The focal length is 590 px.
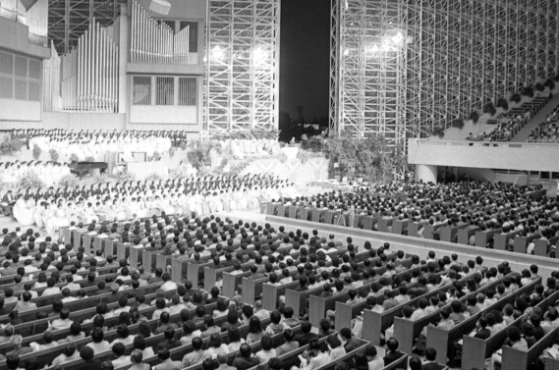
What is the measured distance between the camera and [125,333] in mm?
6913

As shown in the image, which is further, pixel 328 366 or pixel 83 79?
pixel 83 79

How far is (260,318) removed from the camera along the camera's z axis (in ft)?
27.3

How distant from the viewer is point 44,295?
8.59m

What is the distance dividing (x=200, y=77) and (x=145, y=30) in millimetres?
3232

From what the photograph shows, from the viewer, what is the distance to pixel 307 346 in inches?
275

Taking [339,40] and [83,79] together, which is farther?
[339,40]

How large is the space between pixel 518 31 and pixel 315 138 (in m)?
14.5

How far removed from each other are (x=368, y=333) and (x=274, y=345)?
1950 mm

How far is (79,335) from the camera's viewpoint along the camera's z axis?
7.27 m

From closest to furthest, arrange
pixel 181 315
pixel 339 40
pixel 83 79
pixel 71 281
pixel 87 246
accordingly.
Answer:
pixel 181 315, pixel 71 281, pixel 87 246, pixel 83 79, pixel 339 40

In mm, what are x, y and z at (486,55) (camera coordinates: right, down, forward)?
(11599, -7285, 33065)

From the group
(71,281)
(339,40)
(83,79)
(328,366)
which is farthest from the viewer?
(339,40)

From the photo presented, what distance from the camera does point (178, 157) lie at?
25.1 meters

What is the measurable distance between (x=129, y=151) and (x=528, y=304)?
17.4m

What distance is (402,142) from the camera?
1198 inches

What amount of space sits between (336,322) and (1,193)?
11901 mm

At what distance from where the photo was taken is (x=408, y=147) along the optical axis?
27777mm

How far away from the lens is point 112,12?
90.2ft

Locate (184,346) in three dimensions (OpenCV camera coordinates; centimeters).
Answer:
(-110, 186, 682)

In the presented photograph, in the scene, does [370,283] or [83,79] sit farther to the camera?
[83,79]

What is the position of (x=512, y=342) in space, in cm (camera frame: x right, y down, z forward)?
(278, 187, 727)

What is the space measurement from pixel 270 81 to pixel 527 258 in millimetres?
18812
